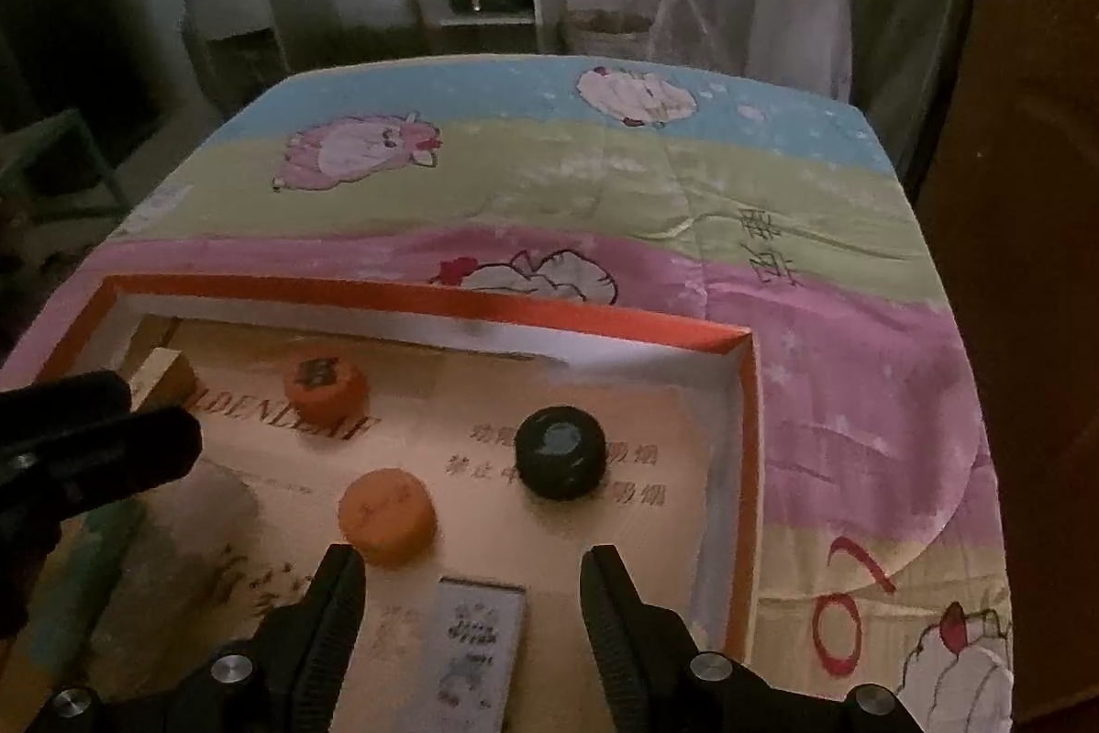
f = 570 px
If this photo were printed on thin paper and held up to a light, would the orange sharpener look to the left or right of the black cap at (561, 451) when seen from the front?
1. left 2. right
1.
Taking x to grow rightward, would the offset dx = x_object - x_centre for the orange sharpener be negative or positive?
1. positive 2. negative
2.
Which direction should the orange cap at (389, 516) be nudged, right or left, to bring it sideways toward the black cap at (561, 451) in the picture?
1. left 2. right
2.
